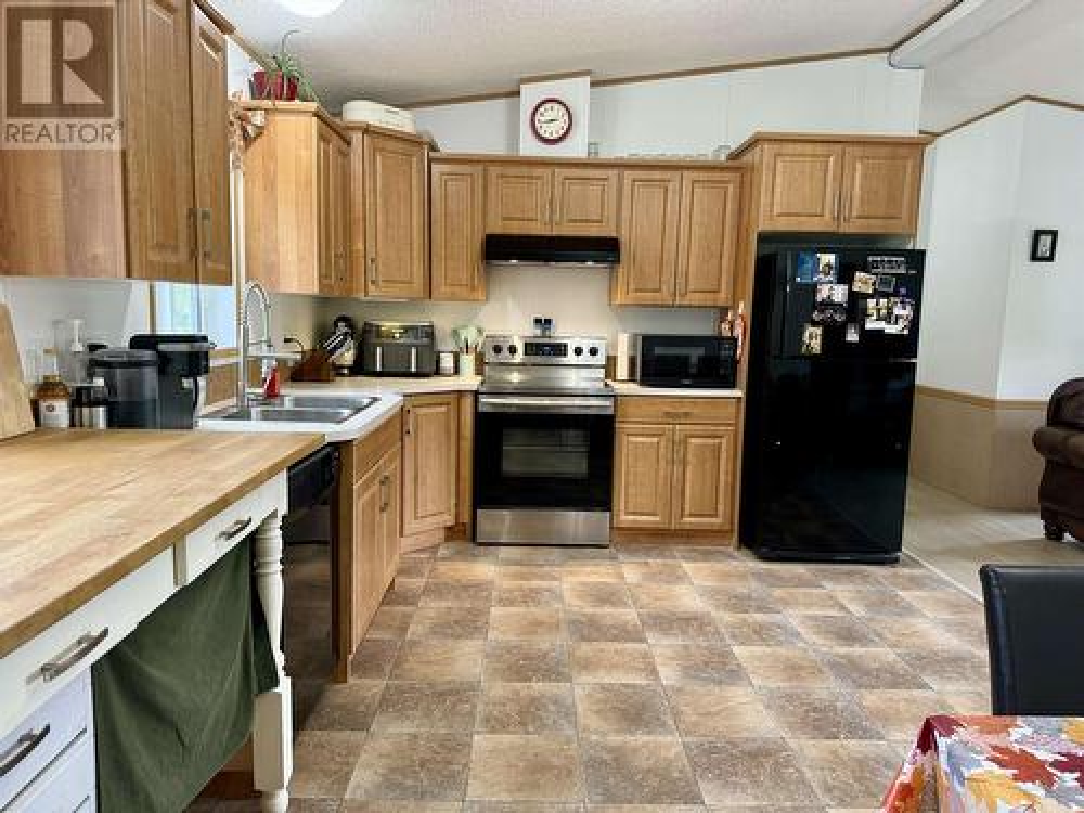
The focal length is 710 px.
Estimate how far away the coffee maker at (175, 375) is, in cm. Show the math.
Opposite edges: (170, 333), (170, 428)
Real span ≈ 28.0 cm
Apparent span = 428 − 333 = 95 px
Distance = focal length × real span / apparent span = 710 × 28.0 / 95 = 209.3 cm
